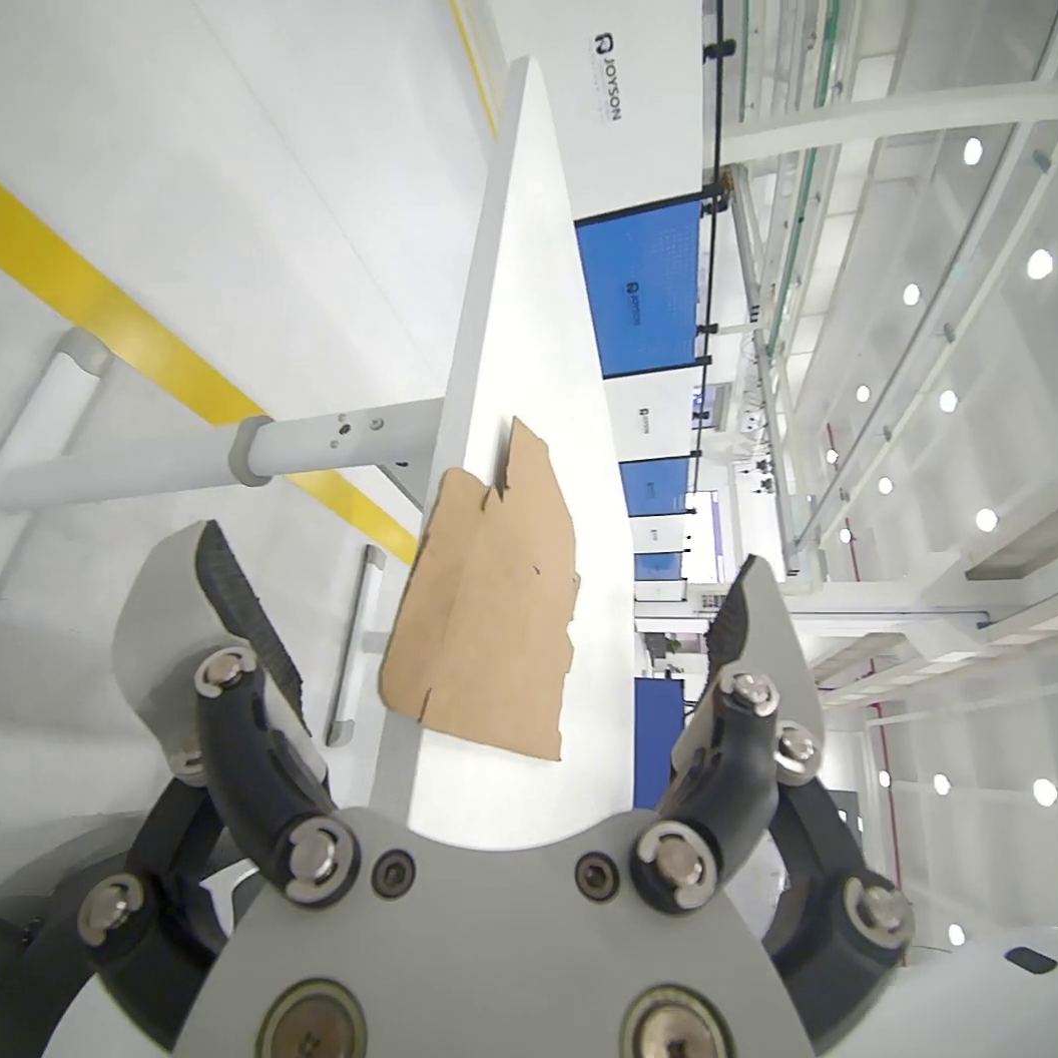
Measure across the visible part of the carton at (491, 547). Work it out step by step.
Actual span ≈ 14.6 cm
Edge pixels: (467, 740), (506, 428)
Span in the image = sqrt((506 - 467)^2 + (740 - 428)^2) = 314 px
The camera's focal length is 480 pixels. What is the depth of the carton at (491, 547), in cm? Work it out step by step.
Distance = focal length * actual span / span in the image = 480 * 14.6 / 314 = 22.3 cm
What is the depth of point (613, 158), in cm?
261.9
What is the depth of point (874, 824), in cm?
709.6
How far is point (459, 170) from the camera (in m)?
2.061
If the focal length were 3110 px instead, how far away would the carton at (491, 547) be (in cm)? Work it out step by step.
Distance = focal length * actual span / span in the image = 3110 * 14.6 / 314 = 144.6 cm
